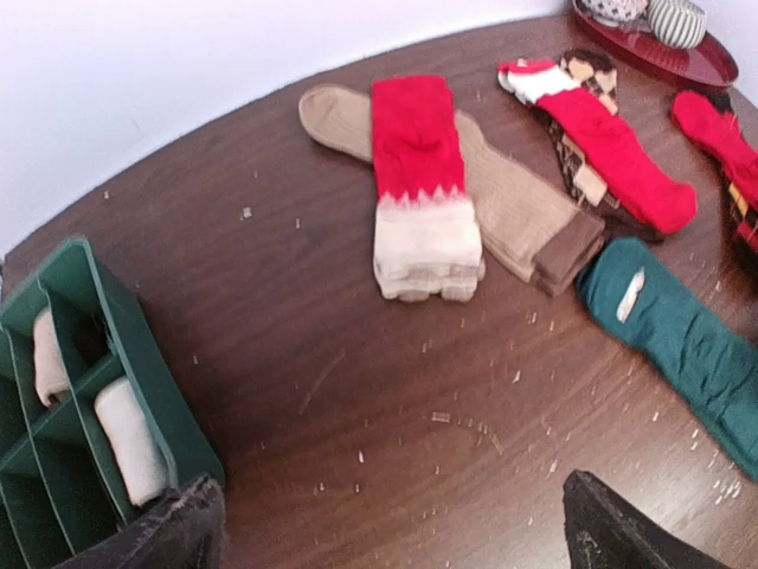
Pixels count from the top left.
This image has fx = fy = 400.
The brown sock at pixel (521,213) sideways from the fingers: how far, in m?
Right: 0.103 meters
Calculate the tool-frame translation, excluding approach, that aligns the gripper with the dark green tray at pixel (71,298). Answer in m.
Left: 0.287 meters; down: 0.031 meters
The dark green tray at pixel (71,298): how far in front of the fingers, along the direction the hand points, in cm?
~18.2 centimeters
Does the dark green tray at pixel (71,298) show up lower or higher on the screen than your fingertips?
Higher
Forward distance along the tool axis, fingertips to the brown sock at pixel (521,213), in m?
~0.250 meters
